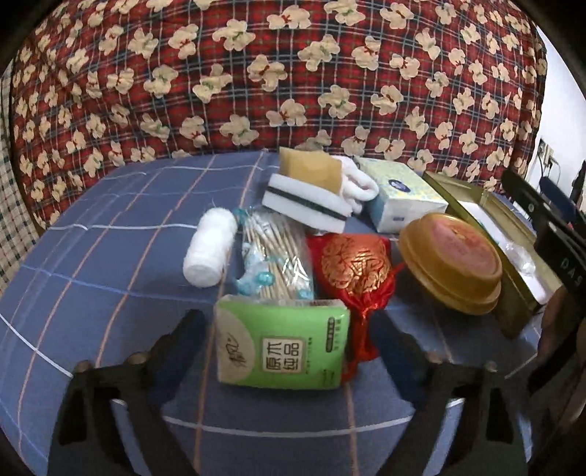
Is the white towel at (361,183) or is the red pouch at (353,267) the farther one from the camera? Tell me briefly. The white towel is the farther one.
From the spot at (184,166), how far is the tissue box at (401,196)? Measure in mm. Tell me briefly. My estimate is 368 mm.
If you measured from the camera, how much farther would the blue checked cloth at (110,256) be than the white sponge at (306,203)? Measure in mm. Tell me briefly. Around 28 mm deeper.
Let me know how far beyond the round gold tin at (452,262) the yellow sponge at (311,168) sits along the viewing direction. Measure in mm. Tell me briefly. By about 68 mm.
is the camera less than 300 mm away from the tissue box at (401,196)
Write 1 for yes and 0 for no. 1
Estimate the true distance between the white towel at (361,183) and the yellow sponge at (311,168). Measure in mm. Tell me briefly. Estimated: 69 mm.
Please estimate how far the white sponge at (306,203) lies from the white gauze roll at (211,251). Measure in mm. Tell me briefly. They're about 81 mm apart.
